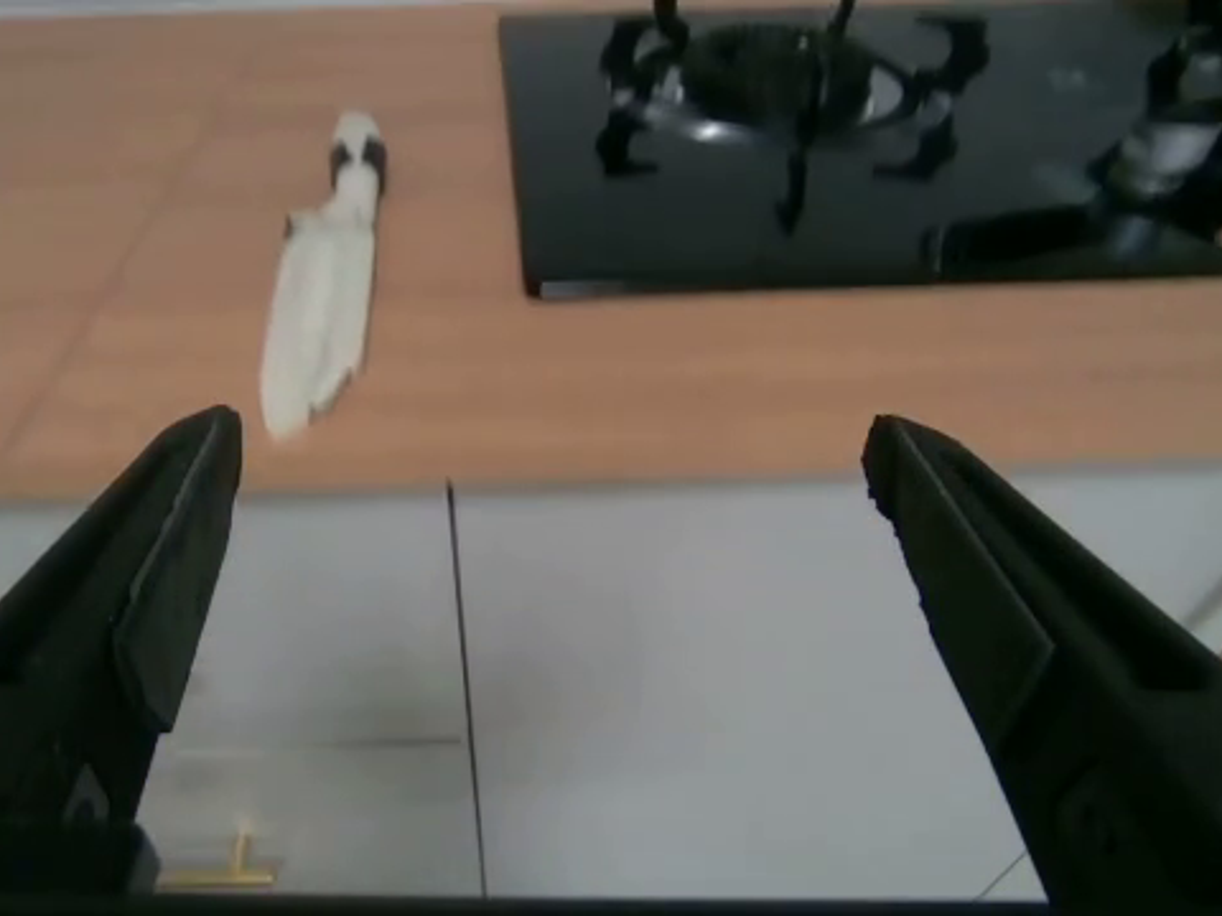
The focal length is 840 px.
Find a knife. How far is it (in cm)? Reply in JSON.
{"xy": [329, 255], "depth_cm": 36.6}
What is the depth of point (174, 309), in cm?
36.4
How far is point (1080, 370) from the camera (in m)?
0.328
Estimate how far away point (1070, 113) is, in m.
0.486
